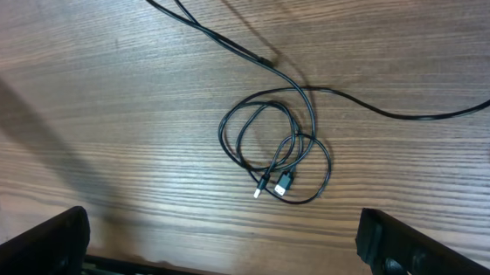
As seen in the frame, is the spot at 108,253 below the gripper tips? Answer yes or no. Yes.
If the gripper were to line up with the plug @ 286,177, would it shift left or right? Right.
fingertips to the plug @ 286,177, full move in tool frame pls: 65 mm right, 123 mm down, 193 mm forward.
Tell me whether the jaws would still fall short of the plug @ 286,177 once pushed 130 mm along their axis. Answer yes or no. Yes.
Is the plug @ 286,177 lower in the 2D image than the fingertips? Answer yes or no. No.
